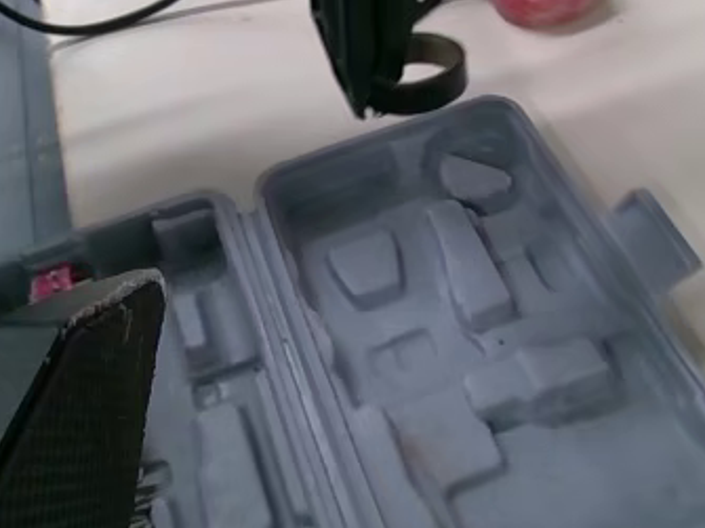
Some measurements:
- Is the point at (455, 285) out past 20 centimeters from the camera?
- yes
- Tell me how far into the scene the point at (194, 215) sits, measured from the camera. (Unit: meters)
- about 0.337 meters
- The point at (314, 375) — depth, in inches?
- about 11.5 inches
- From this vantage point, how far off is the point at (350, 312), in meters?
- about 0.315 meters
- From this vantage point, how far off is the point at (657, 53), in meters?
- about 0.380 meters
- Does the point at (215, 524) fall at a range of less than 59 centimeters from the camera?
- yes
